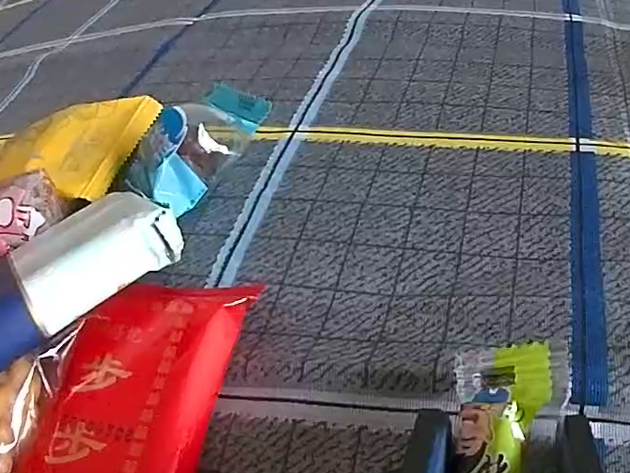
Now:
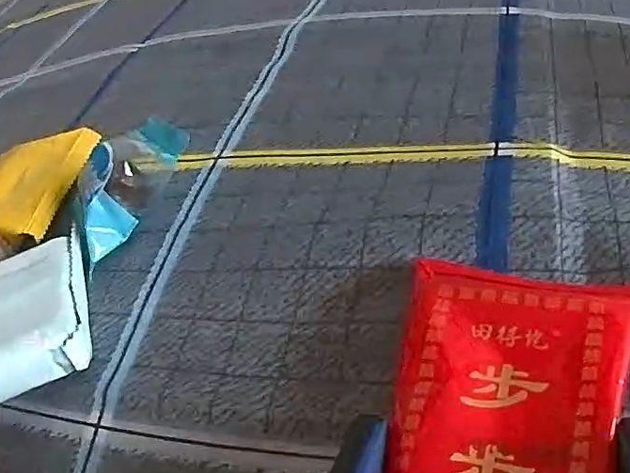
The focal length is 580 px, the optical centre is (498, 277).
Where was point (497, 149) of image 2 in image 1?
[579, 145]
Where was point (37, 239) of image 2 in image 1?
[99, 197]
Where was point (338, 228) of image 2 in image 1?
[430, 205]
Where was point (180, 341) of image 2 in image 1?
[268, 306]
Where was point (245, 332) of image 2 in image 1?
[341, 301]
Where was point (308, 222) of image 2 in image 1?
[399, 198]
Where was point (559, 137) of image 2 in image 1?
out of view
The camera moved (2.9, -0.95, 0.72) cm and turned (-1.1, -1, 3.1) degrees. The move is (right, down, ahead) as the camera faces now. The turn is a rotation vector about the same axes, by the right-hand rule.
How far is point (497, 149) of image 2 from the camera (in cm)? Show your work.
In image 1: (579, 145)
Lens distortion: small
Corrected for the turn = (579, 145) rotated by (1.1, 1, -3.1) degrees = (582, 128)
Parallax in x = 582 - 497 = 85 px
Pixels from centre = 582 - 498 = 84 px
Depth = (focal length * move right - pixels from centre * move ahead) / parallax = (580 * 2.9 - 84 * 0.72) / 85 = (1682 - 60.48) / 85 = 1621.52 / 85 = 19.1 cm
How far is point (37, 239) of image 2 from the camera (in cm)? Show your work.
In image 1: (99, 197)
Lens distortion: too large to triangulate
Estimated depth ~ 15.8 cm
